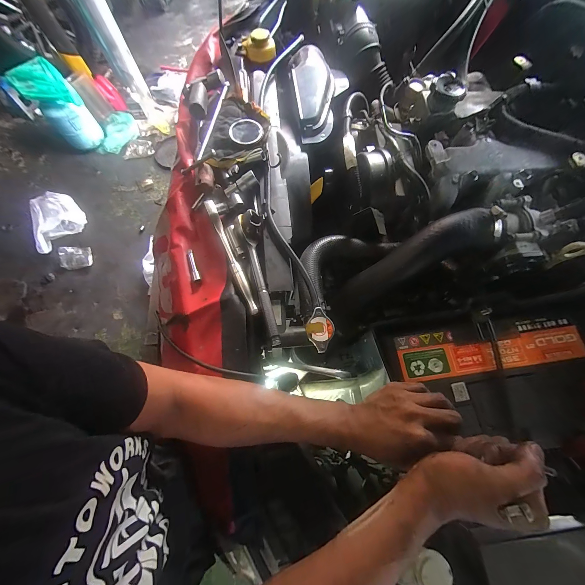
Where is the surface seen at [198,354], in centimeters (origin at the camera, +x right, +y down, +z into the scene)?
(-16.3, 10.7, 44.3)

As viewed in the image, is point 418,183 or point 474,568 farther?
point 418,183

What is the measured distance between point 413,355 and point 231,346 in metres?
0.284

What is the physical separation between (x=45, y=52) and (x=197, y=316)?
7.155 ft

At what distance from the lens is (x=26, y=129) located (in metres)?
1.655

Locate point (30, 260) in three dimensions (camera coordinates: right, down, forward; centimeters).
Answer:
(-148.0, -18.3, 144.2)

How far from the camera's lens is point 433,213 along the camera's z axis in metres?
0.483

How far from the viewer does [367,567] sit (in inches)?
9.14

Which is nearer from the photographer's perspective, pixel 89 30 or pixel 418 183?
pixel 418 183

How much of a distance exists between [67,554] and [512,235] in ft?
1.989

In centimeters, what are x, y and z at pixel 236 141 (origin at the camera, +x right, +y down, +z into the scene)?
(-11.3, -30.3, 51.1)

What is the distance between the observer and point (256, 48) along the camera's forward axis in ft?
2.085

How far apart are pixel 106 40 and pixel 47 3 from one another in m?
0.246

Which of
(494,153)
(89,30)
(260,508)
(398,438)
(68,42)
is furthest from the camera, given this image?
(68,42)

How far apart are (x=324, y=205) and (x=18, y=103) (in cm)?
221.7

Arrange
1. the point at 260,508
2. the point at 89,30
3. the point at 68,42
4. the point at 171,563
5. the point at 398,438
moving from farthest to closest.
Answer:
1. the point at 68,42
2. the point at 89,30
3. the point at 260,508
4. the point at 171,563
5. the point at 398,438

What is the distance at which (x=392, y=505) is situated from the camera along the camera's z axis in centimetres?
25.5

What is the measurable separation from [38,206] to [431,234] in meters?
2.003

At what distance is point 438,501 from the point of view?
0.232 meters

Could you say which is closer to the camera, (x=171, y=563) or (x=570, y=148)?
(x=171, y=563)

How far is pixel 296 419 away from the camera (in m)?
0.336

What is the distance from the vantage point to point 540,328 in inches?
14.94

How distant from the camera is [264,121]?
0.529 m
